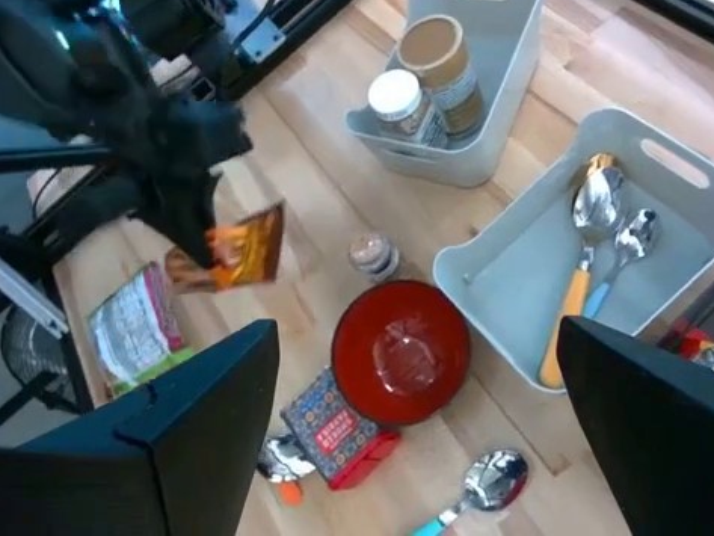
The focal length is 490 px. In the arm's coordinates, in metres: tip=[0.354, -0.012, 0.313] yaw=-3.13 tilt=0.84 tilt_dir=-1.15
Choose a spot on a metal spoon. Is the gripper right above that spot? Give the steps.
Metal spoon: at (497, 476)
Going straight down, the gripper lands at: (566, 429)
Gap right in the image ≈ -0.051 m
Gap up in the image ≈ -0.034 m
Image right, in the arm's axes = (cos(yaw), sin(yaw)) = (cos(-3.13), sin(-3.13)) = (-1.000, -0.012)
Image up, in the arm's axes = (-sin(yaw), cos(yaw)) = (0.012, -1.000)
Move = gap right · image right + gap up · image up = -0.051 · (-1.000, -0.012) + (-0.034) · (0.012, -1.000) = (0.051, 0.035) m
New position = tip + move = (0.354, -0.012) + (0.051, 0.035) = (0.405, 0.023) m
Length of the move = √(0.051² + 0.035²) = 0.062 m
Lined up (within 0.02 m)? 0.062 ≥ 0.02, so no
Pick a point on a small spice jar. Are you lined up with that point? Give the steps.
Small spice jar: at (406, 112)
Going straight down, the gripper lands at: (566, 429)
Gap right in the image ≈ -0.082 m
Gap up in the image ≈ 0.245 m
Image right, in the arm's axes = (cos(yaw), sin(yaw)) = (cos(-3.13), sin(-3.13)) = (-1.000, -0.012)
Image up, in the arm's axes = (-sin(yaw), cos(yaw)) = (0.012, -1.000)
Move = gap right · image right + gap up · image up = -0.082 · (-1.000, -0.012) + 0.245 · (0.012, -1.000) = (0.085, -0.244) m
New position = tip + move = (0.354, -0.012) + (0.085, -0.244) = (0.439, -0.256) m
Length of the move = √(0.085² + (-0.244)²) = 0.258 m
Lined up (within 0.02 m)? 0.258 ≥ 0.02, so no
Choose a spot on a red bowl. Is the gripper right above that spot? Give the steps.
Red bowl: at (400, 345)
Going straight down, the gripper lands at: (566, 429)
Gap right in the image ≈ -0.119 m
Gap up in the image ≈ 0.068 m
Image right, in the arm's axes = (cos(yaw), sin(yaw)) = (cos(-3.13), sin(-3.13)) = (-1.000, -0.012)
Image up, in the arm's axes = (-sin(yaw), cos(yaw)) = (0.012, -1.000)
Move = gap right · image right + gap up · image up = -0.119 · (-1.000, -0.012) + 0.068 · (0.012, -1.000) = (0.120, -0.067) m
New position = tip + move = (0.354, -0.012) + (0.120, -0.067) = (0.474, -0.079) m
Length of the move = √(0.120² + (-0.067)²) = 0.137 m
Lined up (within 0.02 m)? 0.137 ≥ 0.02, so no
